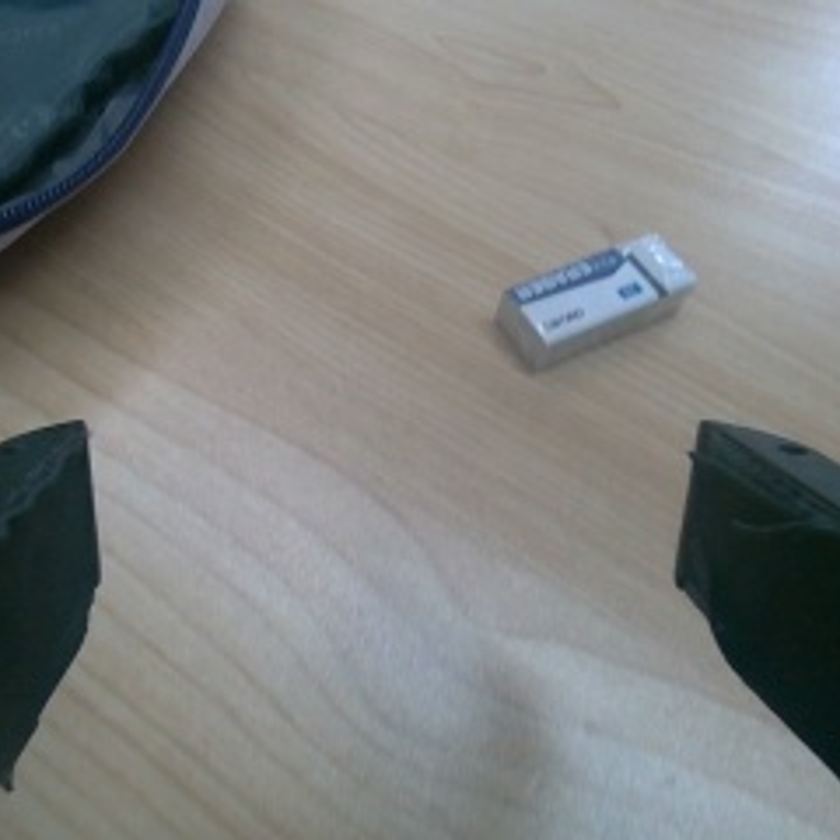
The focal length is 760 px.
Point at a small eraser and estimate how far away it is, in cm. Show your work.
Pixel: (603, 295)
Edges: (507, 336), (681, 261)
Size in pixels = √((681 − 507)² + (336 − 261)²) = 189 px
Actual size ≈ 4.5 cm
Distance from the camera = focal length × actual size ÷ size in pixels = 760 × 4.5 ÷ 189 = 18.1 cm
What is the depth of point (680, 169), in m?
0.208
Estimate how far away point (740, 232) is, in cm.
19.6
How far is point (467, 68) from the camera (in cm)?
23.1
